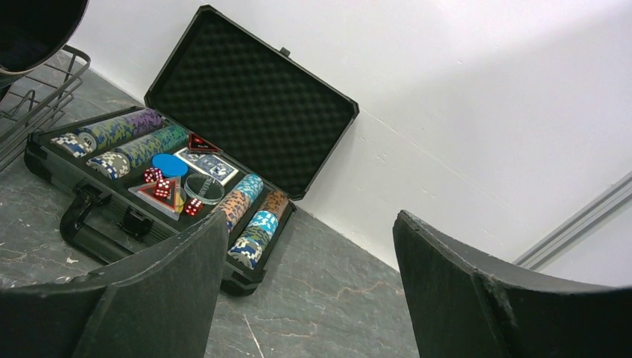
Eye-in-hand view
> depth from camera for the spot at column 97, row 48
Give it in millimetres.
664 millimetres
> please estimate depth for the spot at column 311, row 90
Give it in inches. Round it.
22 inches
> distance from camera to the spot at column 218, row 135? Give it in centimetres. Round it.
59 centimetres
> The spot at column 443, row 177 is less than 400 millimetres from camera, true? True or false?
False
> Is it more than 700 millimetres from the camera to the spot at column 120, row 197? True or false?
False
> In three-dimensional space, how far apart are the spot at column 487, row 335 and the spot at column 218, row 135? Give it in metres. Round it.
0.57 metres
